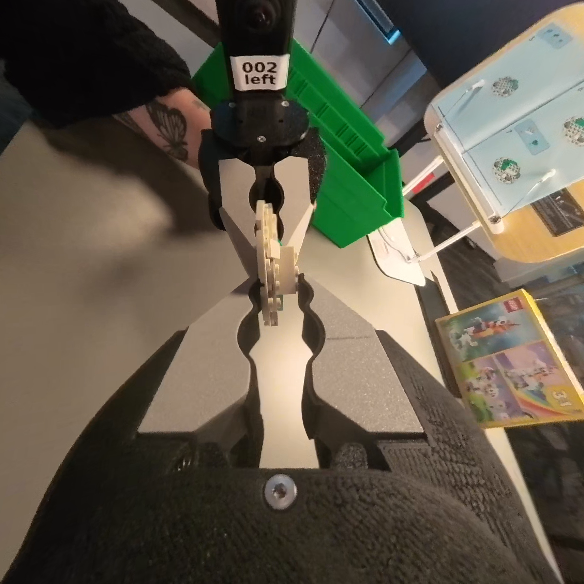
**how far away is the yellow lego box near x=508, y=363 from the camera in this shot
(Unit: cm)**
43.3cm.

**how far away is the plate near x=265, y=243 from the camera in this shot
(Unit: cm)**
11.8cm.

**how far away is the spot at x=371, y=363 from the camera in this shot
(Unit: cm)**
8.2cm.

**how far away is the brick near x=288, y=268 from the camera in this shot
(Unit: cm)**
13.4cm.

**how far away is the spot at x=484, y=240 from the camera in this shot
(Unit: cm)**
428.4cm.

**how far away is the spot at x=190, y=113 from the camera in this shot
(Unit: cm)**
26.6cm.

